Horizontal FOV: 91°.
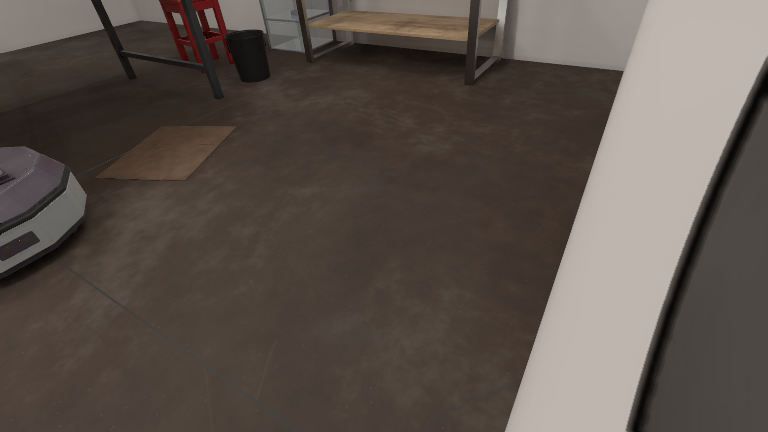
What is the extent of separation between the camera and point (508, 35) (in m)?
2.443

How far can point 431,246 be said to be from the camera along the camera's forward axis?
115.9 cm

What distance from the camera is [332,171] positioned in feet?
5.032

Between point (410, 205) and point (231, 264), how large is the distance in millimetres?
616

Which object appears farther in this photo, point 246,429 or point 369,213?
point 369,213

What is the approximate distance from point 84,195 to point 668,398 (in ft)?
5.684

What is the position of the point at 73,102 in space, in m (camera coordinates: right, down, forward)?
(-1.942, -0.710, 2.348)

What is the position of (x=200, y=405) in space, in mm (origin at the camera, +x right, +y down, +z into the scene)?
(-398, 411, 815)

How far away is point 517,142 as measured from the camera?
5.356 ft

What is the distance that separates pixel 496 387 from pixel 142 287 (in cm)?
100.1

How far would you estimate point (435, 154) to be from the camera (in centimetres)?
159.3

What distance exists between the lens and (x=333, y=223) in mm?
1273

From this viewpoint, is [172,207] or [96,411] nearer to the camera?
[96,411]

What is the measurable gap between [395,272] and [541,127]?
3.624 ft

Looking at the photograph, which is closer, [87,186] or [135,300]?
[135,300]

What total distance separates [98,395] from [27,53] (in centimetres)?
413.5

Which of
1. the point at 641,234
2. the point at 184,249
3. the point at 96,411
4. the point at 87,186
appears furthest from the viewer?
the point at 87,186

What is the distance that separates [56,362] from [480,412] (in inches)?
39.77

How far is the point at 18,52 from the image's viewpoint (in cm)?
348.3

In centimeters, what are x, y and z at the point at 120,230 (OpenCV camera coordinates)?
(-91.9, 5.1, 131.0)

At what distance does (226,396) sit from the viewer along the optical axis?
82.7 cm

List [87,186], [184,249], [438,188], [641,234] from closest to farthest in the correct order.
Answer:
[641,234], [184,249], [438,188], [87,186]

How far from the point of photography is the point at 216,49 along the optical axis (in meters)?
2.893
